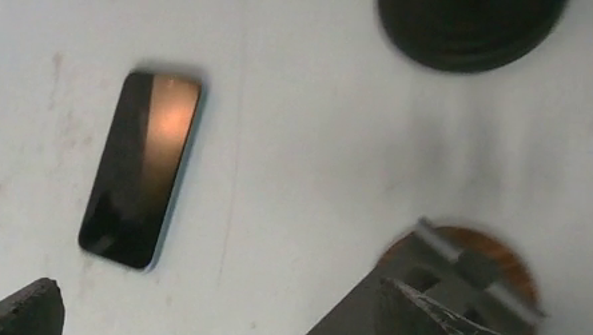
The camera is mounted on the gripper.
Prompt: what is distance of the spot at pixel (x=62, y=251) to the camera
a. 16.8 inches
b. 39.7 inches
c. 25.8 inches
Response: a. 16.8 inches

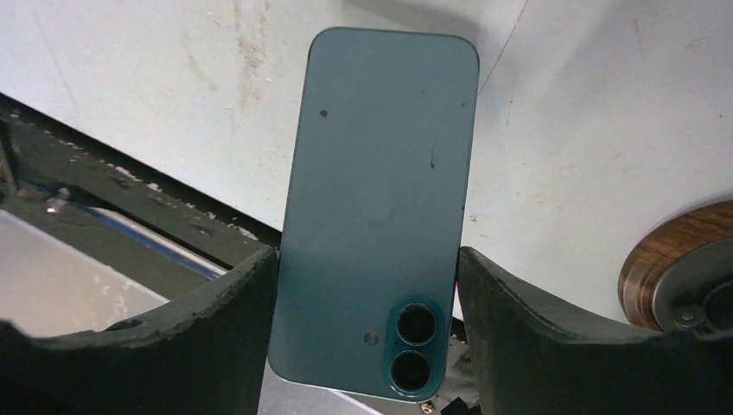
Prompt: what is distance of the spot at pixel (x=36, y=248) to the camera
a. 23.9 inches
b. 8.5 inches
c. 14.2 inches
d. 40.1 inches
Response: c. 14.2 inches

